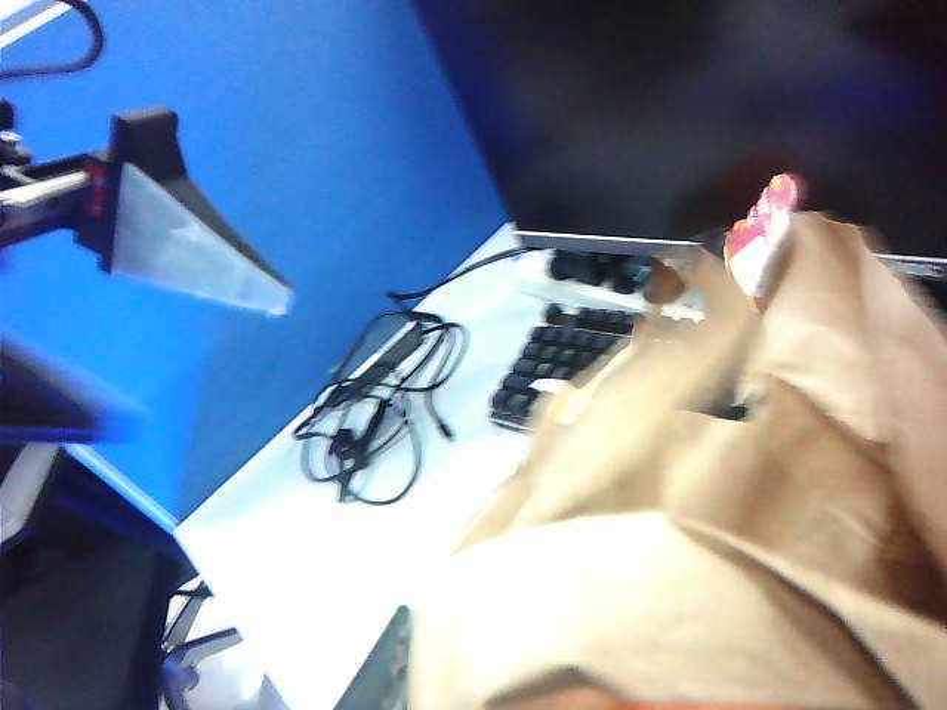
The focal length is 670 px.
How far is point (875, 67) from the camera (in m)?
0.327
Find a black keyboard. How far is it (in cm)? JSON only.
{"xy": [573, 336], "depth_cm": 62.4}
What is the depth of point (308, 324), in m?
0.761
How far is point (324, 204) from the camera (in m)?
0.731
